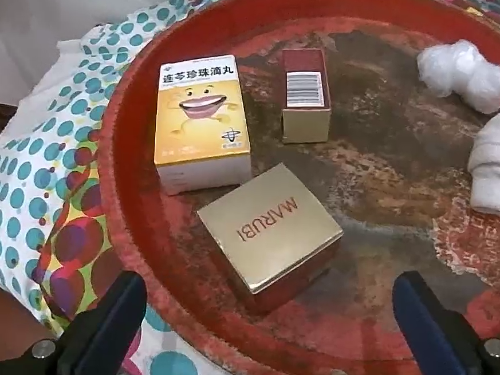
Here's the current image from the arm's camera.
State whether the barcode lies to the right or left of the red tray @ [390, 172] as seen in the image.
Left
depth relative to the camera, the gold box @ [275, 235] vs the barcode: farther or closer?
Closer
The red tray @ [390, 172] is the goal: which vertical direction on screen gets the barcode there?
Down
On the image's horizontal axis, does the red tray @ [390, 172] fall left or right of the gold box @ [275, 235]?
Right
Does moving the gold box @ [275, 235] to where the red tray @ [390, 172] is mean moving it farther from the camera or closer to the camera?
Farther
